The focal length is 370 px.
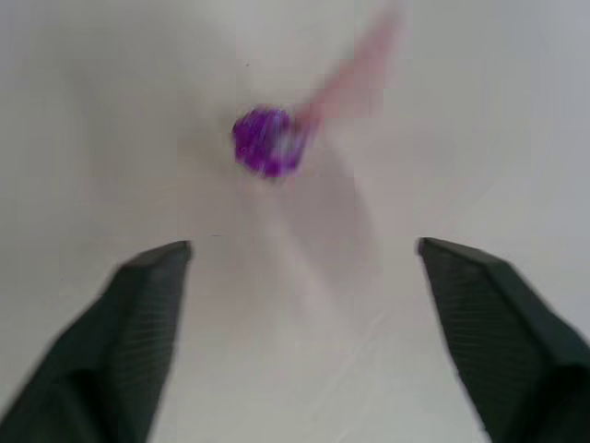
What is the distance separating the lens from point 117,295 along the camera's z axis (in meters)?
0.07

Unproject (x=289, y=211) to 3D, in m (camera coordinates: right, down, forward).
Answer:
(0.000, -0.004, 0.136)

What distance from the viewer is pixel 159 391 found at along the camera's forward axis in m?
0.08

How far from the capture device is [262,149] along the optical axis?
4.83 inches

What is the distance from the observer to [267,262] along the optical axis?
5.17 inches

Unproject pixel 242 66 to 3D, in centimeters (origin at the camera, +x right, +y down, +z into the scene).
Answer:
(-1.8, -5.9, 13.9)

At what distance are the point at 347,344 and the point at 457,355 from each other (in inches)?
1.92

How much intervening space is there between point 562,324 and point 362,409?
0.08 metres

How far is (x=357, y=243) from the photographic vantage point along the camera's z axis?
13.3cm

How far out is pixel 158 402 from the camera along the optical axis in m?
0.08

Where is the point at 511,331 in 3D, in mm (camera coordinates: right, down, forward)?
(40, 20, 64)

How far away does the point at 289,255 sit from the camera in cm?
13.2

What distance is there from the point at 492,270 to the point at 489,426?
30mm

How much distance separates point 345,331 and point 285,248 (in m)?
0.04

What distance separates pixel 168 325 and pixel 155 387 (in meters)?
0.01

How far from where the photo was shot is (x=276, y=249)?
13.3 centimetres

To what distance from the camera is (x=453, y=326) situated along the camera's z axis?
0.08 m
